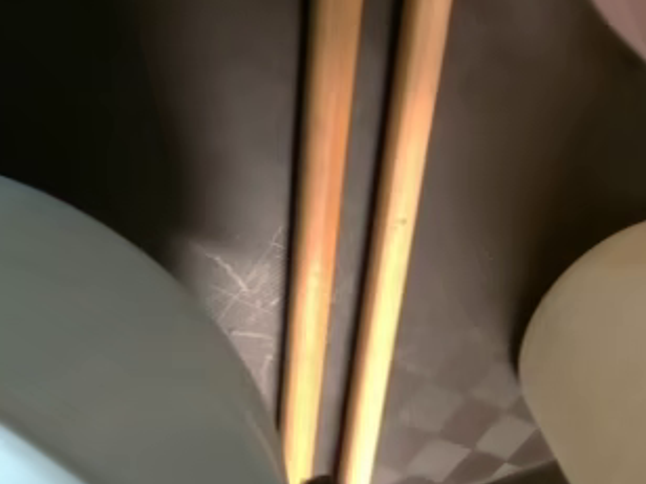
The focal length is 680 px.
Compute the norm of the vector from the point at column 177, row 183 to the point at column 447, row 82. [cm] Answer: 4.9
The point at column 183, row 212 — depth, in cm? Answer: 11.6
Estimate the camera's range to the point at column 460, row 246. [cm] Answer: 13.6
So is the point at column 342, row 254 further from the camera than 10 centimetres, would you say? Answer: Yes.
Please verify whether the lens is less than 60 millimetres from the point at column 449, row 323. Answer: No.
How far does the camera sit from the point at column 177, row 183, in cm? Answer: 11.3
